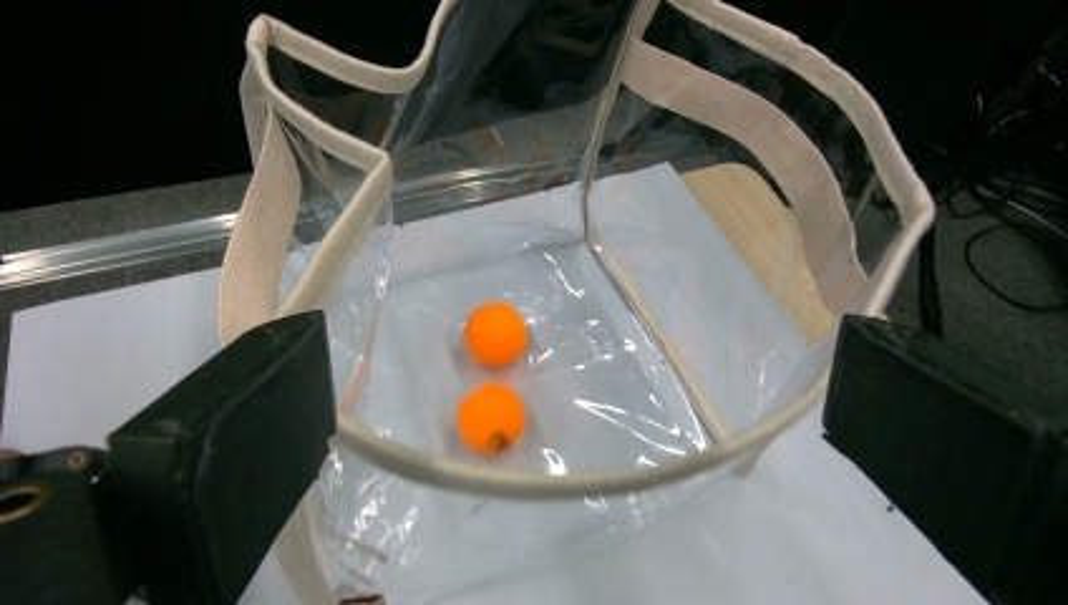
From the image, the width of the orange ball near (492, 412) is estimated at 0.039 meters.
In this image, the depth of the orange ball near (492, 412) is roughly 0.307 meters.
